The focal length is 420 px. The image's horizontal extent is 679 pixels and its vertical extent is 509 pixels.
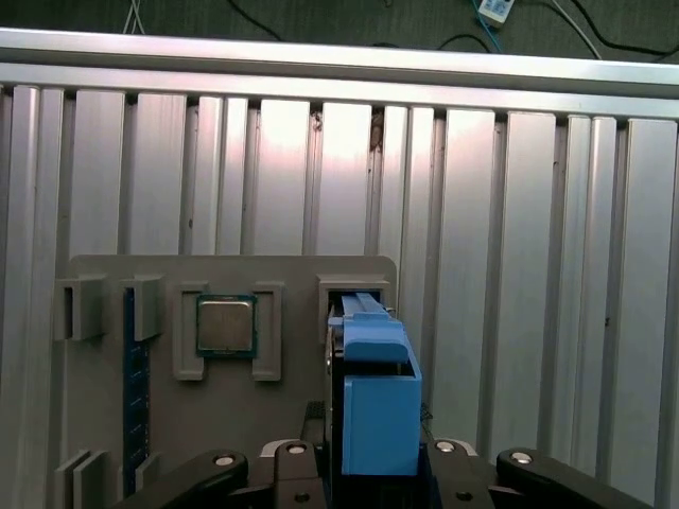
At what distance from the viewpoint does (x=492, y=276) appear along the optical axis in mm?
275

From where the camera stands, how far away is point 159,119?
0.27m

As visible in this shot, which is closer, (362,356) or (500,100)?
(362,356)

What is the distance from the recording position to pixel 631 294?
0.897 ft

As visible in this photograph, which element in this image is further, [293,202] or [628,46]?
[628,46]

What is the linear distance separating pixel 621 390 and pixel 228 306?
0.849ft

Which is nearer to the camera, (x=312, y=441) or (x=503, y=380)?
(x=312, y=441)

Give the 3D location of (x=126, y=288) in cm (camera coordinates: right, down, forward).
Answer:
(-12.1, 1.7, 24.1)

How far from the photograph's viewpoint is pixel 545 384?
0.27 meters

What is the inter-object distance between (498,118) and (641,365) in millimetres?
188

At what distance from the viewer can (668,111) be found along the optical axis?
0.27 metres

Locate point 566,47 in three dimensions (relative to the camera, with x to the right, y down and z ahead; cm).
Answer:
(61.4, -56.9, 111.6)

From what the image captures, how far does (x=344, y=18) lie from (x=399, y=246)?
1044mm

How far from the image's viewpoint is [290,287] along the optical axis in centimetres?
26.2

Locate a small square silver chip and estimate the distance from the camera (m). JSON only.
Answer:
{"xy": [225, 326], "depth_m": 0.251}

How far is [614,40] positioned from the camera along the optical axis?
1121mm

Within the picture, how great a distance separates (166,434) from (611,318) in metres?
0.30

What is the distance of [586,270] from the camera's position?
275 mm
